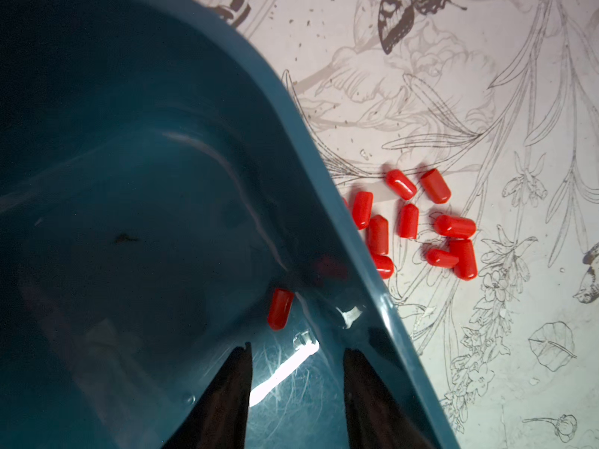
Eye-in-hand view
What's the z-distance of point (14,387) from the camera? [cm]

about 9.8 centimetres

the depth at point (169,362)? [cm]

about 11.3 centimetres

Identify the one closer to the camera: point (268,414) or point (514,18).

point (268,414)

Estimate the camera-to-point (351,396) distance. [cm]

about 9.1 centimetres

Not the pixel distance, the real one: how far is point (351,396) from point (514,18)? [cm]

about 22.8 centimetres

